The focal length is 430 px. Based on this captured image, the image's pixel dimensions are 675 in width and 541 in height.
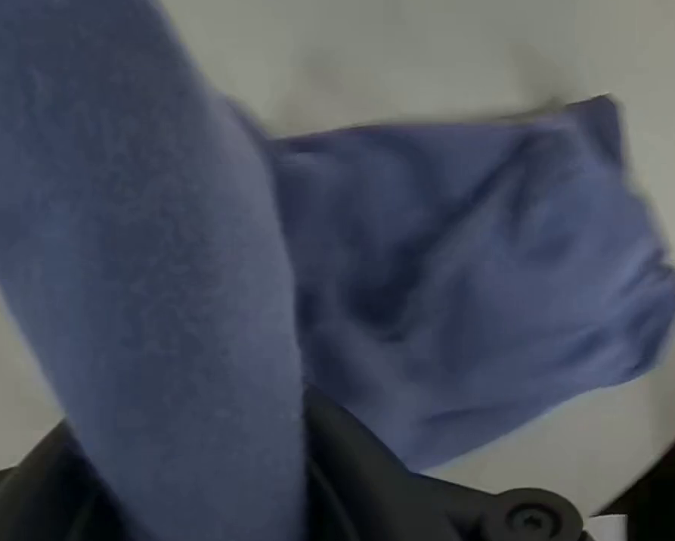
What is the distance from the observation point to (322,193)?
0.623 ft

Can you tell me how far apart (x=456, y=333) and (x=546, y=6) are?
28.2cm

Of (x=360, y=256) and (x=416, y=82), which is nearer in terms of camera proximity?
(x=360, y=256)

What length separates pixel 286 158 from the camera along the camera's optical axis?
7.77 inches

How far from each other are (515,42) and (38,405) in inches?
14.90

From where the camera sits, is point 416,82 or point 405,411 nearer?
point 405,411

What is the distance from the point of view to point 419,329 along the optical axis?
19.6cm

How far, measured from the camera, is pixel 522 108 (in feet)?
0.88

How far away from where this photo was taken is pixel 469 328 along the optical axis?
0.676 feet

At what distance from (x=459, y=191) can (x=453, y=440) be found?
0.402ft

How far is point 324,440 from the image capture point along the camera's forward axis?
2.85 inches

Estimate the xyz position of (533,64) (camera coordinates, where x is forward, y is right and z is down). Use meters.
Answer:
(0.277, 0.153, -0.137)

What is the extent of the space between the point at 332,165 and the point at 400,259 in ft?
0.17

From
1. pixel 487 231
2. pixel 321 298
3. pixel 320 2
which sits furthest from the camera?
pixel 320 2

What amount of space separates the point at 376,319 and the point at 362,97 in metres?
0.13

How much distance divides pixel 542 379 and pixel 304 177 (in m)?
0.18

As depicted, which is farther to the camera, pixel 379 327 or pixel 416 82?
pixel 416 82

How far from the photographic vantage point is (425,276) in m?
0.20

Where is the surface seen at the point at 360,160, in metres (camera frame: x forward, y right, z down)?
(0.201, 0.012, -0.052)

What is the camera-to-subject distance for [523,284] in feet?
0.72

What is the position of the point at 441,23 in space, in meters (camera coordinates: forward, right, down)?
(0.259, 0.080, -0.161)

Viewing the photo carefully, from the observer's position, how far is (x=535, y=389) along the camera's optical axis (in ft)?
0.76

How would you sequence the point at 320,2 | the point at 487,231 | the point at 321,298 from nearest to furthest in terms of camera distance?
the point at 321,298 < the point at 487,231 < the point at 320,2
